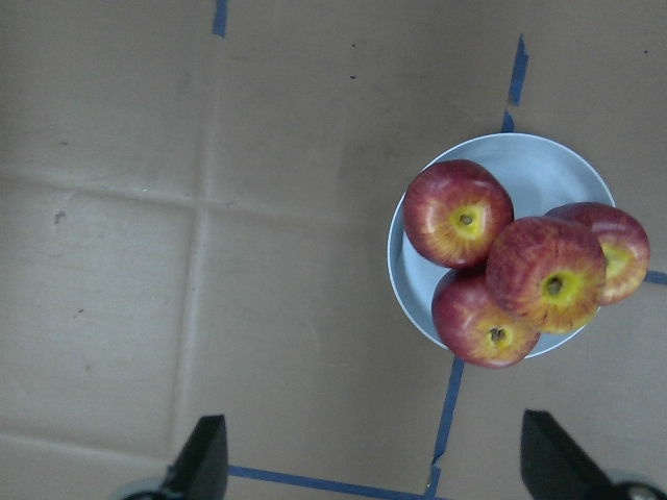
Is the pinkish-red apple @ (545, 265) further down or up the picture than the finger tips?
Up
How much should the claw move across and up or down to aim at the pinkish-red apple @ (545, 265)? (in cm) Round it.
11 centimetres to the right, 4 centimetres up
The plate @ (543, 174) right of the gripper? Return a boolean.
True
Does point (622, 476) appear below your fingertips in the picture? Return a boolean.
True
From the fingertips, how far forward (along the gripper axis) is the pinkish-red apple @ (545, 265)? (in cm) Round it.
Around 12 centimetres
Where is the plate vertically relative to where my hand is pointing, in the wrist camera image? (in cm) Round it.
9 centimetres up
